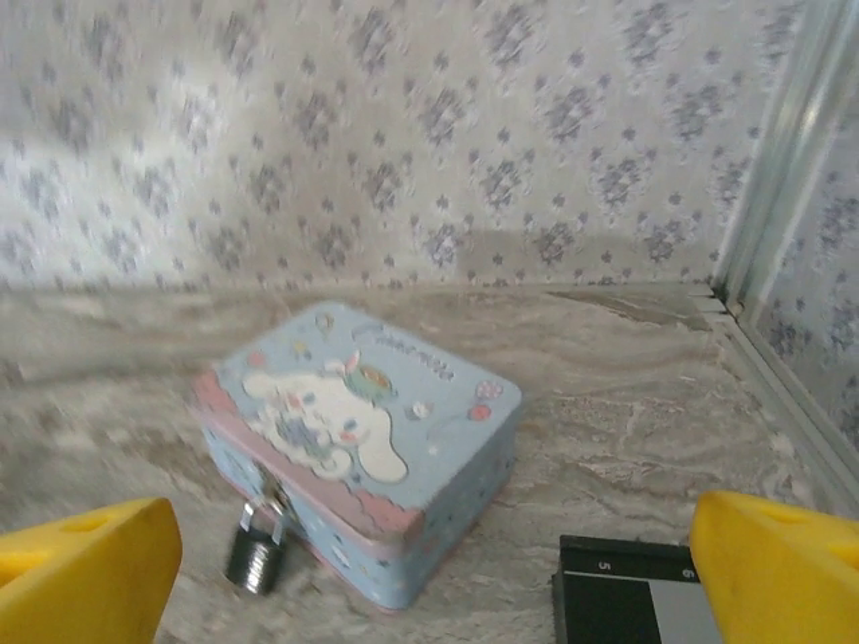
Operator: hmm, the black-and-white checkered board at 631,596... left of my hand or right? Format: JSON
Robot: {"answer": "right"}
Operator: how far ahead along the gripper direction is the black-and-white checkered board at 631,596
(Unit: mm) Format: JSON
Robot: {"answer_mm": 97}
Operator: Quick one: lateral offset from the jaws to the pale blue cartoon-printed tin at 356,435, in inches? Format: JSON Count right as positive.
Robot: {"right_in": -1.6}
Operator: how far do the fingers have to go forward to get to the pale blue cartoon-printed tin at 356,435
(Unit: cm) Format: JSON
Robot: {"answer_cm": 16.4}
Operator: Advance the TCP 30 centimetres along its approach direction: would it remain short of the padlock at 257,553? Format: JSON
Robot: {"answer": false}
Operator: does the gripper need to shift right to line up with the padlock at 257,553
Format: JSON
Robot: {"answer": false}
